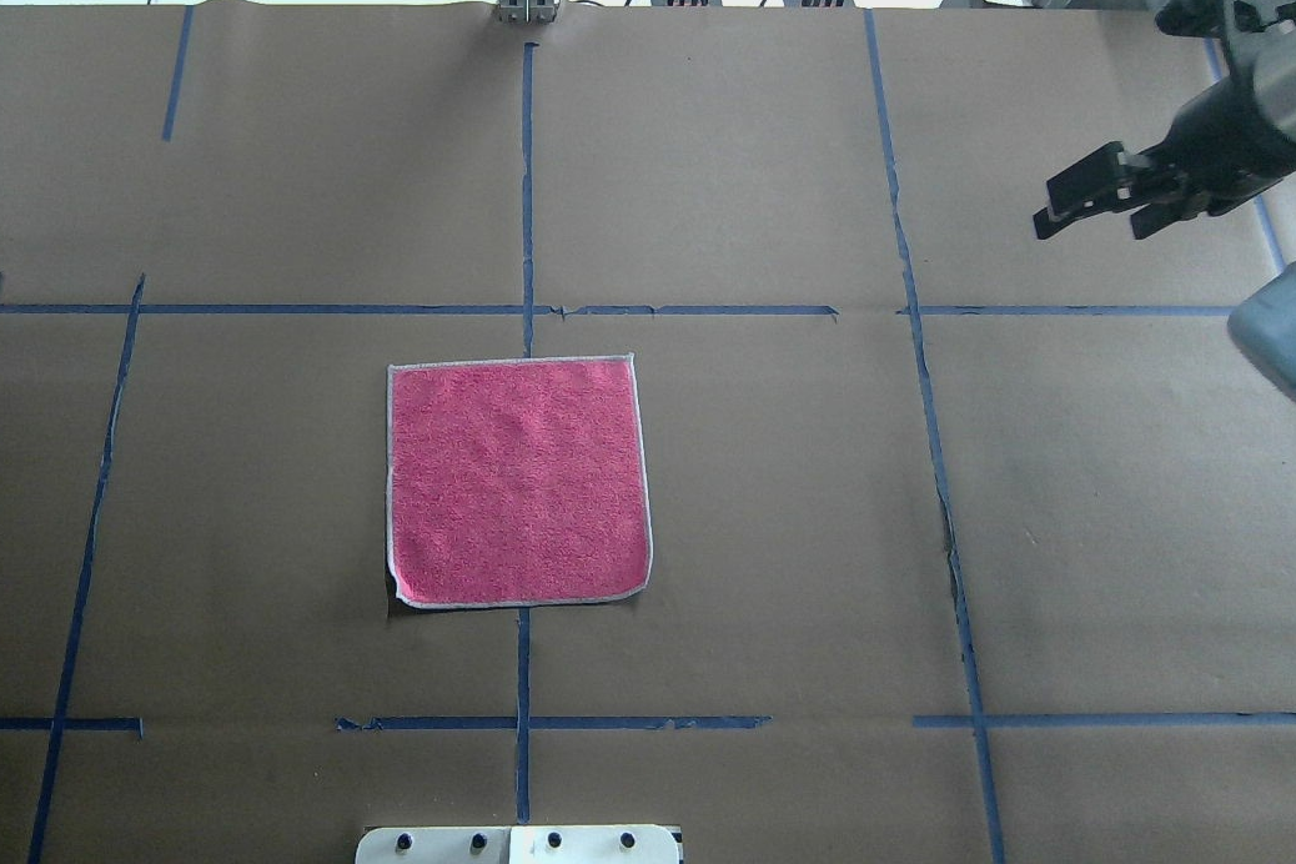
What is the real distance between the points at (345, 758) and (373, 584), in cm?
14.8
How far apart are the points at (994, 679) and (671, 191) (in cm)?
57.1
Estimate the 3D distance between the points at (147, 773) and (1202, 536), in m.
0.976
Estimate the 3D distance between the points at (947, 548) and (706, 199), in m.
0.430
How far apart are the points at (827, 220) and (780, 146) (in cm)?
10.5
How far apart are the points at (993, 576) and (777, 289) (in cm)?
34.3
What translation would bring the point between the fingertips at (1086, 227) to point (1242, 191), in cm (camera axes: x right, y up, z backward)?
2.1, -0.4, 13.0
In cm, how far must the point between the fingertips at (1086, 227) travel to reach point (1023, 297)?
21.6
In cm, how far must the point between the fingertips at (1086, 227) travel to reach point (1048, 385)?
22.1
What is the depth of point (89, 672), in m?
0.763
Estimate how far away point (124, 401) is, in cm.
85.6
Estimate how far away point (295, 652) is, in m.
0.773
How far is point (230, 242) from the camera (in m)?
0.923
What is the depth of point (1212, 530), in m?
0.825
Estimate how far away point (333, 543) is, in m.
0.811
